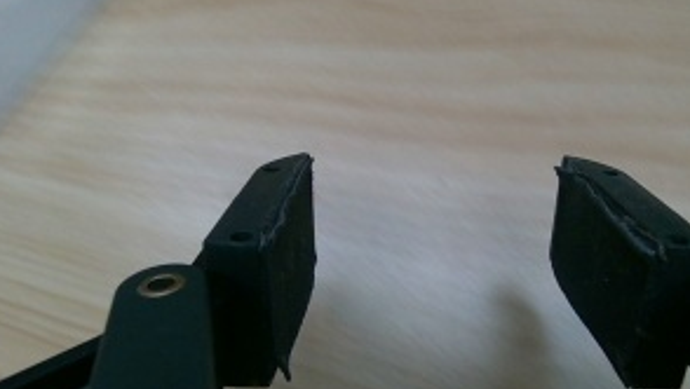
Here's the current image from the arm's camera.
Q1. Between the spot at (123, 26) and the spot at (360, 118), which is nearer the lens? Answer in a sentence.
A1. The spot at (360, 118) is closer.

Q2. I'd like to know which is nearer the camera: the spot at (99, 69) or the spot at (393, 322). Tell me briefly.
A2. Looks like the spot at (393, 322).

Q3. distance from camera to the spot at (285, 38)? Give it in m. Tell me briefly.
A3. 0.162 m, roughly.

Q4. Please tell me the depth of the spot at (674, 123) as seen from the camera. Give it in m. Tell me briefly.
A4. About 0.137 m.

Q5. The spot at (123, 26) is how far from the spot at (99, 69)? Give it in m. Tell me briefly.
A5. Estimated: 0.019 m.

